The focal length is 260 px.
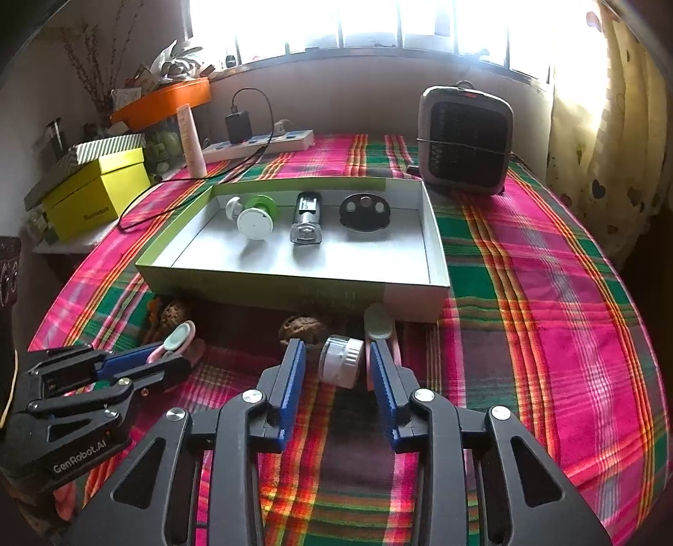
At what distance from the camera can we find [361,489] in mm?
95

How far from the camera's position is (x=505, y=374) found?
12.9cm

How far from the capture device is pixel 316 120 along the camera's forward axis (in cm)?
55.7

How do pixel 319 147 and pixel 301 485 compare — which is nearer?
pixel 301 485

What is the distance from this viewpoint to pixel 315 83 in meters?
0.493

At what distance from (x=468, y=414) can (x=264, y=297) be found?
5.43 inches

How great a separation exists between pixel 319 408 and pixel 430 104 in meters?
0.311

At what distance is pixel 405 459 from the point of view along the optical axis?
0.344 ft

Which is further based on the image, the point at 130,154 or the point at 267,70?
the point at 267,70

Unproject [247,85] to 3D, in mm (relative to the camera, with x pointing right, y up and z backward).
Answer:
(-230, 516, -505)

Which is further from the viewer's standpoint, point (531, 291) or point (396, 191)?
point (396, 191)

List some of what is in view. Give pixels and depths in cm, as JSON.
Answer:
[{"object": "white jar", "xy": [340, 364], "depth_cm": 12.3}]

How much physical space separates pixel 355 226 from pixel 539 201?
0.300 meters

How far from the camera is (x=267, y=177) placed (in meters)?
0.354

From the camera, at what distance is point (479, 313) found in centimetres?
16.3

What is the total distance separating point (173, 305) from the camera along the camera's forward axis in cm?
15.7

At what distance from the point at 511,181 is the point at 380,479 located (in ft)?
1.438

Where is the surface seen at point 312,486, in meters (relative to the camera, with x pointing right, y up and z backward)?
(-0.011, -0.102, -0.098)
